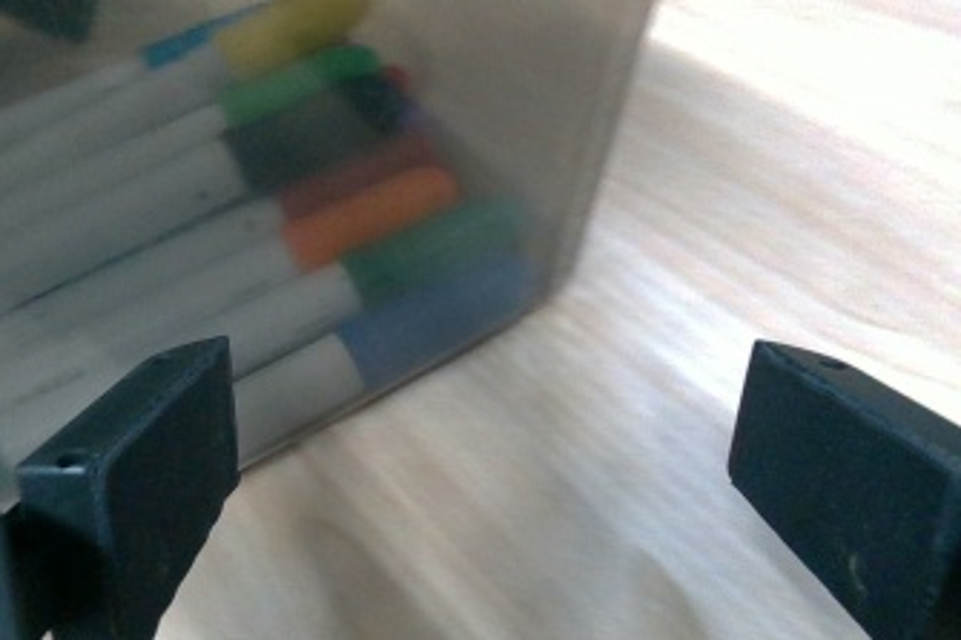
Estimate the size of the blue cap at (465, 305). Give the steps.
Actual span ≈ 5.0 cm
Opposite edges: (355, 361), (532, 272)
Span in pixels = √((532 - 355)² + (361 - 272)²) = 198 px
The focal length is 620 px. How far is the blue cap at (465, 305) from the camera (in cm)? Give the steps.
Depth = focal length · actual span / span in pixels = 620 · 5.0 / 198 = 15.7 cm
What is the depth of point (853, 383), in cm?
7.9
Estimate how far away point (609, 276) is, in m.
0.163
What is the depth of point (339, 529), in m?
0.130
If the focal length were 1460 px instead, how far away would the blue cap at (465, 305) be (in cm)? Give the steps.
Depth = focal length · actual span / span in pixels = 1460 · 5.0 / 198 = 36.9 cm
